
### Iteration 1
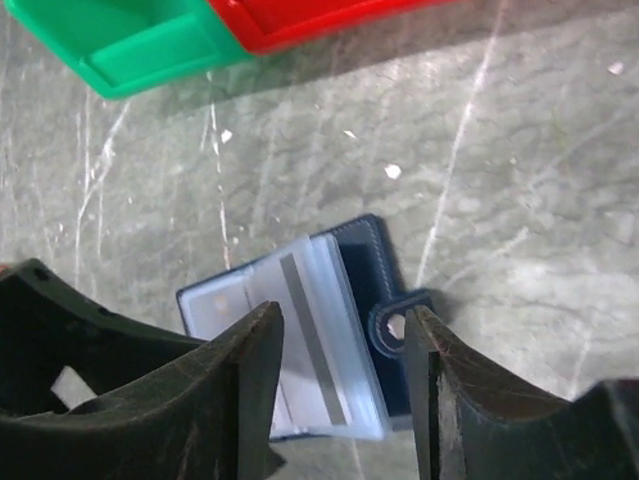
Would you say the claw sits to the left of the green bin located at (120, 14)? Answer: No
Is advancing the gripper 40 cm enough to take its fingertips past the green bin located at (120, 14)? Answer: Yes

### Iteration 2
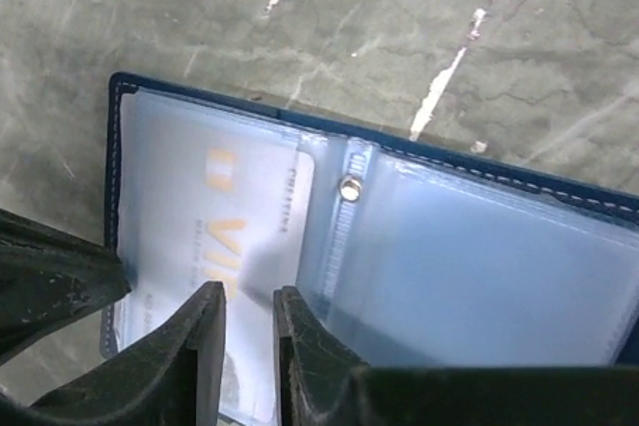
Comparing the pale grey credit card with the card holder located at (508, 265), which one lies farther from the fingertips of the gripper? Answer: The card holder
